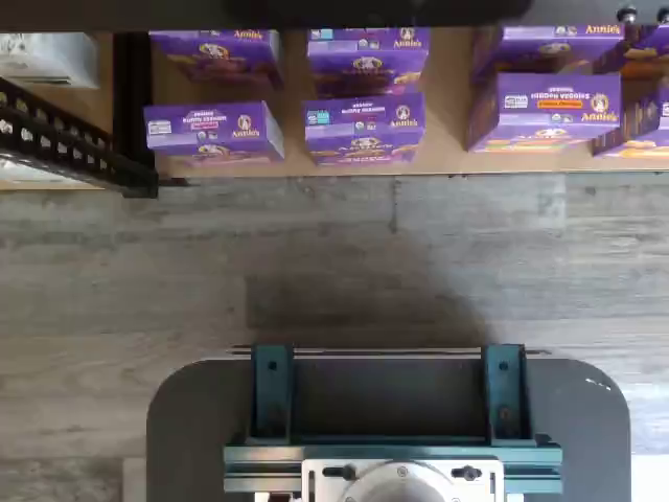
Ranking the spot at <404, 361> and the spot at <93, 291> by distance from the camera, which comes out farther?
The spot at <93, 291>
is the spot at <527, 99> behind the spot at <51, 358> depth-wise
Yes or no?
No
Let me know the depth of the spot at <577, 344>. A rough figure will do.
987 mm
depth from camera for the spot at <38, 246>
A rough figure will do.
1020 mm
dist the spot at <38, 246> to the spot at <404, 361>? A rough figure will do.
667 mm
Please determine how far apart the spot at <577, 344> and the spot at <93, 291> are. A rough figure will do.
771 mm
